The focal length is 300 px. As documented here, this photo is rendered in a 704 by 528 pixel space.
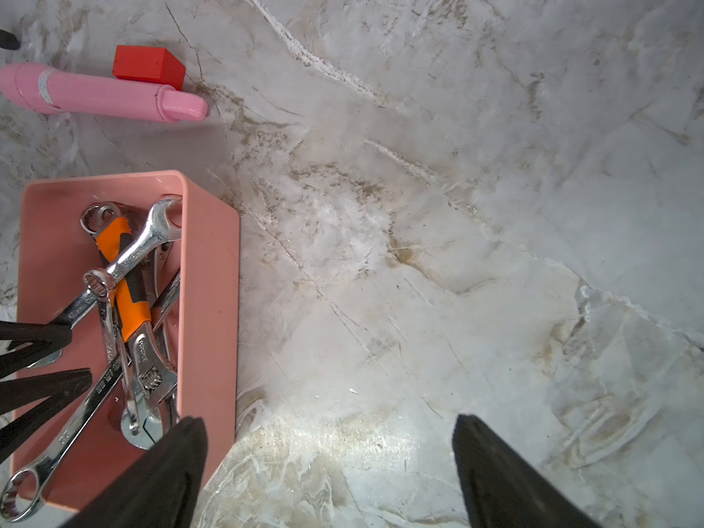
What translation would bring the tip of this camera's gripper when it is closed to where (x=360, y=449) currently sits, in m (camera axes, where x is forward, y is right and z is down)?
(0.160, 0.012, 0.098)

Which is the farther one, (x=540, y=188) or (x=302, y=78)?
(x=302, y=78)

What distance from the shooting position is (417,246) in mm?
251

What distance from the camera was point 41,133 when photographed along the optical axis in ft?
1.060

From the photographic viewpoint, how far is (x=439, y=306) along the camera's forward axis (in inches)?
9.75

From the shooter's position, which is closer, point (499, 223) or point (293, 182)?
point (499, 223)

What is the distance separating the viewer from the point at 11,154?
0.330 metres

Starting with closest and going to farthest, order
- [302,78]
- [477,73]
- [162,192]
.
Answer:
[162,192] < [477,73] < [302,78]

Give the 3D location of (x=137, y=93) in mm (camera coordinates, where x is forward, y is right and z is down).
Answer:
(263, -202, -149)

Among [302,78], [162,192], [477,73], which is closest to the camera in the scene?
[162,192]

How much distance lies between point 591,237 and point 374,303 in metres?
0.167

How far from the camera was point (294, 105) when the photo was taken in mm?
272

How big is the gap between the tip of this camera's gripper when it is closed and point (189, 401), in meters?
0.162

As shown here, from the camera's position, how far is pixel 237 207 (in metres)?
0.280

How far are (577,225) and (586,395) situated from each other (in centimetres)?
11.6

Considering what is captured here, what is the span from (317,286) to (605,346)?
0.723 feet

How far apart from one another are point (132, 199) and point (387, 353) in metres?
0.254

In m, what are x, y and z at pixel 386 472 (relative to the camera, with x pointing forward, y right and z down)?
(0.251, 0.028, 0.163)

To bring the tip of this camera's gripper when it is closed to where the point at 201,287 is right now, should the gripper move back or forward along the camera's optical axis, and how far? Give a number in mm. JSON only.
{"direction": "forward", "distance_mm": 123}

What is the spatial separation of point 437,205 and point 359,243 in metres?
0.071

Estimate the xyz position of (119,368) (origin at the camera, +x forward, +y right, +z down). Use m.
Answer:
(0.234, -0.194, 0.081)

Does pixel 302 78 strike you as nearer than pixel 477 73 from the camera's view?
No

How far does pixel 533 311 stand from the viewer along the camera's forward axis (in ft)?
0.776

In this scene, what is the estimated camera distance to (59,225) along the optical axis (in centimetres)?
24.9

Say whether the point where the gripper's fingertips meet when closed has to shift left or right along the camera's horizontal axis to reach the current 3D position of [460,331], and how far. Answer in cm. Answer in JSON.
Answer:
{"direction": "right", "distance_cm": 9.3}

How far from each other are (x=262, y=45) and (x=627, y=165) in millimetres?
316

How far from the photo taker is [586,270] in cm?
23.1
